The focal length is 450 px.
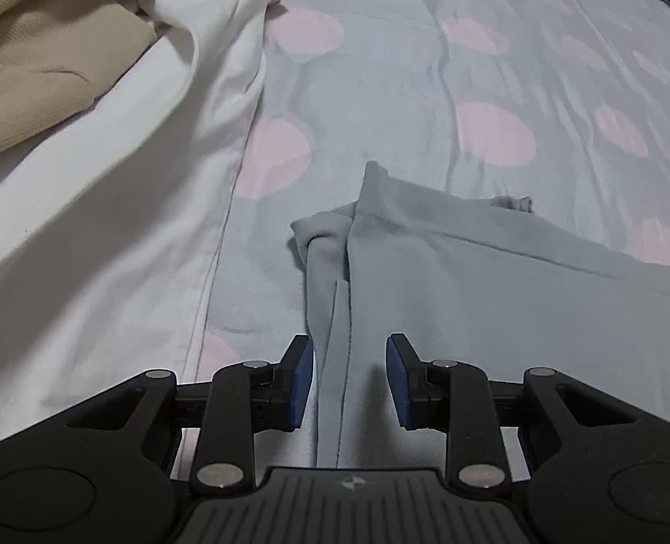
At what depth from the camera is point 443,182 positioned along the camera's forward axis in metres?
0.28

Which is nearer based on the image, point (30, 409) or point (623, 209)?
point (30, 409)

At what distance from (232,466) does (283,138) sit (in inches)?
9.41

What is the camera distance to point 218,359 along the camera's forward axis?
20.4cm

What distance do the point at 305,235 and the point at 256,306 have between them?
0.144ft

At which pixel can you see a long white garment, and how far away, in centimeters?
[111,200], 17.7 centimeters

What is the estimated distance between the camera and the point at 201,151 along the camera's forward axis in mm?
219

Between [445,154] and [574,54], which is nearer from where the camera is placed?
[445,154]

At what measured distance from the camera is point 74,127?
15.9cm

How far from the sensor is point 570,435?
0.07 meters

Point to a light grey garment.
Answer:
[499,271]

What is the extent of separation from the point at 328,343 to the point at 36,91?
0.573 ft

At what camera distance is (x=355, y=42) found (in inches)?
13.50

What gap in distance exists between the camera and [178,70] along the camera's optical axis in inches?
7.34

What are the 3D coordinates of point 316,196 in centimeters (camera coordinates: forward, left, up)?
(25.6, 1.1, 4.3)

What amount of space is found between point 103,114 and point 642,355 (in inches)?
12.28

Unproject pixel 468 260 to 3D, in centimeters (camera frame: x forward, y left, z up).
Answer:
(22.8, -7.0, 0.6)

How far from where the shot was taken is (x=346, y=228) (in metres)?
0.23
